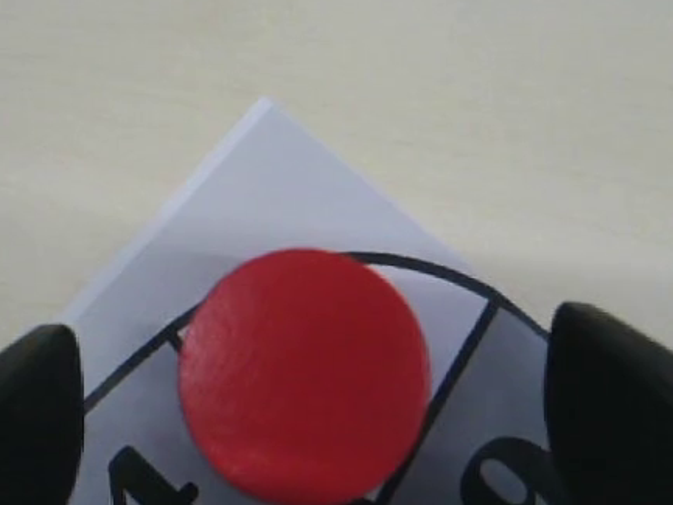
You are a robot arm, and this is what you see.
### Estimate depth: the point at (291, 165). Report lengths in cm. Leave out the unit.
16.0

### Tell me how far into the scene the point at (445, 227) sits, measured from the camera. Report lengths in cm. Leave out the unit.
15.8

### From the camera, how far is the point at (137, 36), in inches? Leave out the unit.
6.5

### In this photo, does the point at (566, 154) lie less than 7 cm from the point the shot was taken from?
No

